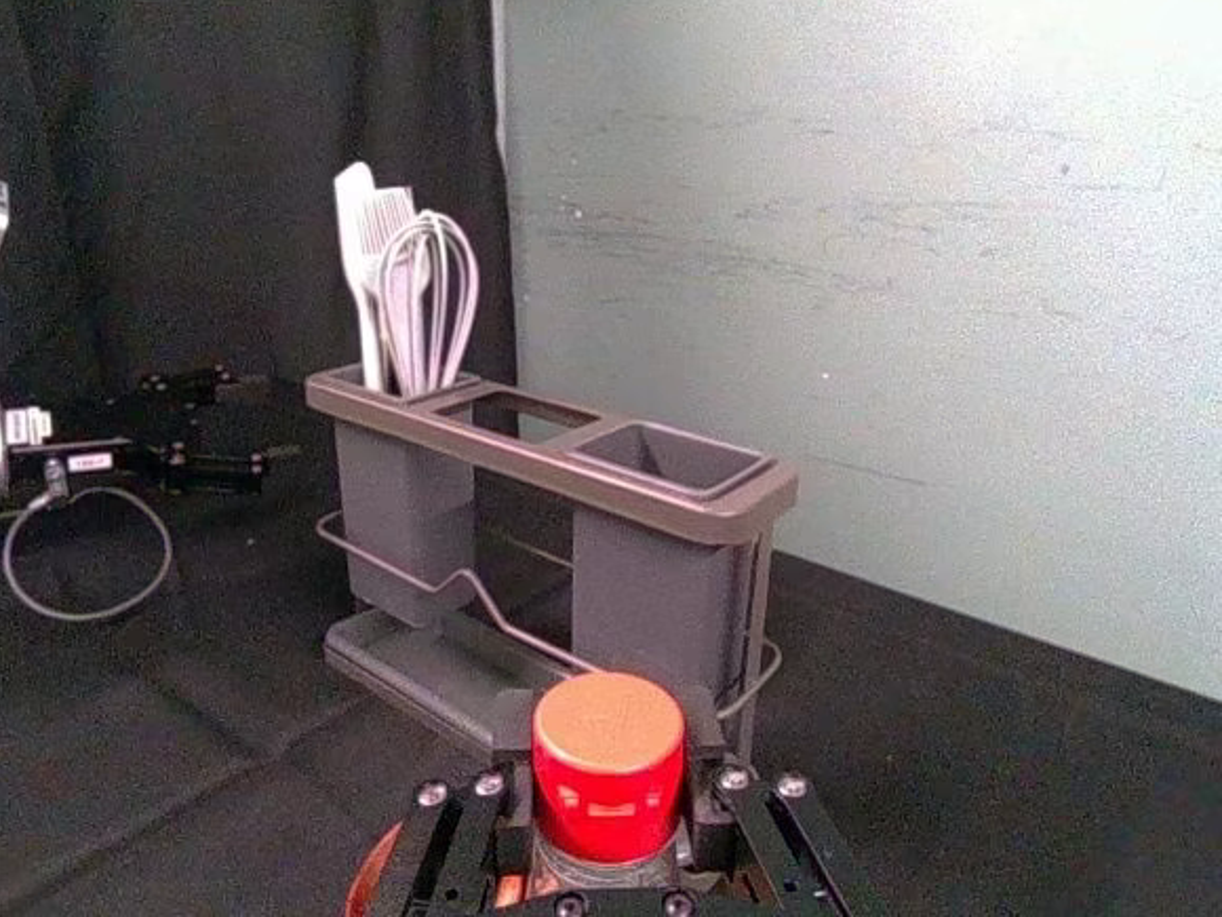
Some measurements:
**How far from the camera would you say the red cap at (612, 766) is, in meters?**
around 0.132m

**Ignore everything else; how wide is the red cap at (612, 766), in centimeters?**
around 2.6cm

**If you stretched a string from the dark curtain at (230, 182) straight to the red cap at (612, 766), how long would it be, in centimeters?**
around 90.4cm

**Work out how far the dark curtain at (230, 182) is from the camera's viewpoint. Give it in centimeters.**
around 90.4cm

